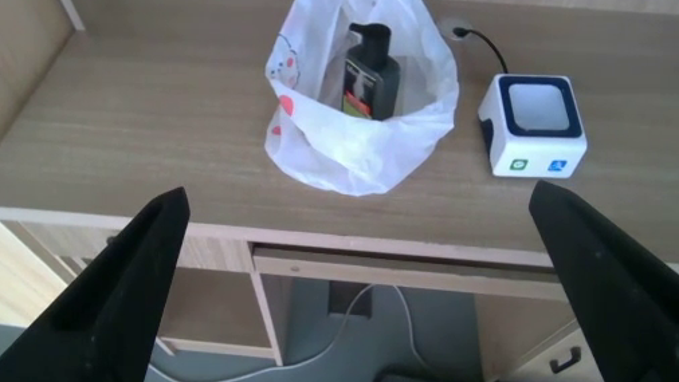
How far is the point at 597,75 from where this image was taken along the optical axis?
647 millimetres

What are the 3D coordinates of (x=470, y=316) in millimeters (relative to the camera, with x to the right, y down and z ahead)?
(323, 317, 1129)

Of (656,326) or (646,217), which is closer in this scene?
(656,326)

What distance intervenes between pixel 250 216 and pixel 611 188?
40.7 centimetres

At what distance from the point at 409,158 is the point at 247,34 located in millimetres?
340

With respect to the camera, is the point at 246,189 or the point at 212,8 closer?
the point at 246,189

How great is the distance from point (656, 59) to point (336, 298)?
80.1 cm

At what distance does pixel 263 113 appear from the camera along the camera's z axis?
0.566 metres

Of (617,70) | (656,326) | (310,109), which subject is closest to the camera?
(656,326)

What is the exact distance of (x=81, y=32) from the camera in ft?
2.127

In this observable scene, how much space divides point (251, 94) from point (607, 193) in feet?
1.440

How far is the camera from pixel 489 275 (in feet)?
1.780

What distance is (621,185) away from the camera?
0.530 meters

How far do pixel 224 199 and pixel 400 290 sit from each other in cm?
78.3

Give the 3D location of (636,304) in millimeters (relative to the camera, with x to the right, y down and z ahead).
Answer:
(56, 22, 87)

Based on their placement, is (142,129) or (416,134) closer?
(416,134)

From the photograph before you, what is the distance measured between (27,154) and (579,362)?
87.2 centimetres

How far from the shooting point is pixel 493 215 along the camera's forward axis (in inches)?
19.39

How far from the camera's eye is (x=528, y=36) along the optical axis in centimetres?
69.4

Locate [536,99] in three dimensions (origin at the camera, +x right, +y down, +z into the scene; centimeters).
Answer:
(21.6, -10.0, 51.8)

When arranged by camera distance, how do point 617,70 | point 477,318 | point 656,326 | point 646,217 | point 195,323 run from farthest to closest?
point 477,318 → point 195,323 → point 617,70 → point 646,217 → point 656,326

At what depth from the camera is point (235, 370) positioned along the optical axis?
39.95 inches

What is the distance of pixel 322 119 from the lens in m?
0.448
